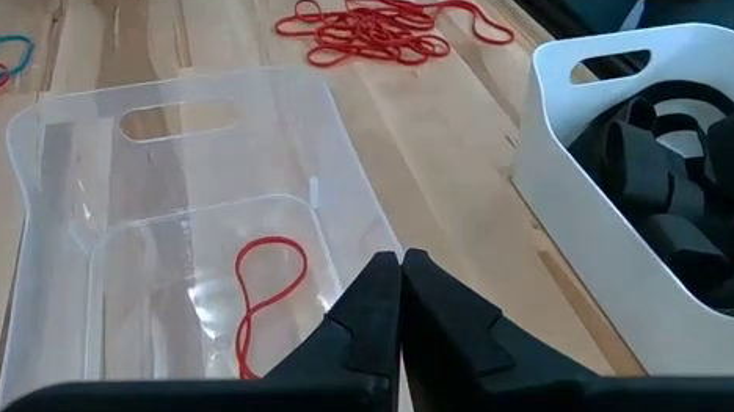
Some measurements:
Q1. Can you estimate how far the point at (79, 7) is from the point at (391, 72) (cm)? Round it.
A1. approximately 29 cm

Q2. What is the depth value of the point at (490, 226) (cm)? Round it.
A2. approximately 29 cm

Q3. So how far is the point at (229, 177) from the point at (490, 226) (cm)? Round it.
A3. approximately 16 cm

